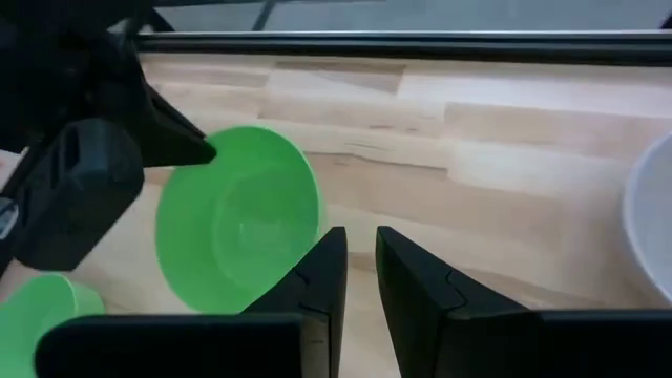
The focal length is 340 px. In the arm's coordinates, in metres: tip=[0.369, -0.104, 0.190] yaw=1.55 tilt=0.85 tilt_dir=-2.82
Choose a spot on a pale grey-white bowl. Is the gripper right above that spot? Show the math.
Pale grey-white bowl: pixel (647, 198)
Going straight down, the gripper lands at: (436, 304)
Error right in the picture ≈ 0.141 m
Error up in the picture ≈ 0.054 m
Picture right, in the arm's axes = (cos(yaw), sin(yaw)) = (cos(1.55), sin(1.55)) = (0.021, 1.000)
Picture up, in the arm's axes = (-sin(yaw), cos(yaw)) = (-1.000, 0.021)
Move = error right × picture right + error up × picture up = 0.141 × (0.021, 1.000) + 0.054 × (-1.000, 0.021) = (-0.051, 0.142) m
Target = tip + move = (0.369, -0.104) + (-0.051, 0.142) = (0.318, 0.038) m
Distance to move = √((-0.051)² + 0.142²) = 0.151 m
Lined up (within 0.02 m)? 0.151 ≥ 0.02, so no
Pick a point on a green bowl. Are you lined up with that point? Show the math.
Green bowl: pixel (238, 216)
Going straight down, the gripper lands at: (436, 304)
Error right in the picture ≈ -0.129 m
Error up in the picture ≈ 0.058 m
Picture right, in the arm's axes = (cos(yaw), sin(yaw)) = (cos(1.55), sin(1.55)) = (0.021, 1.000)
Picture up, in the arm's axes = (-sin(yaw), cos(yaw)) = (-1.000, 0.021)
Move = error right × picture right + error up × picture up = -0.129 × (0.021, 1.000) + 0.058 × (-1.000, 0.021) = (-0.061, -0.128) m
Target = tip + move = (0.369, -0.104) + (-0.061, -0.128) = (0.308, -0.232) m
Distance to move = √((-0.061)² + (-0.128)²) = 0.142 m
Lined up (within 0.02 m)? 0.142 ≥ 0.02, so no
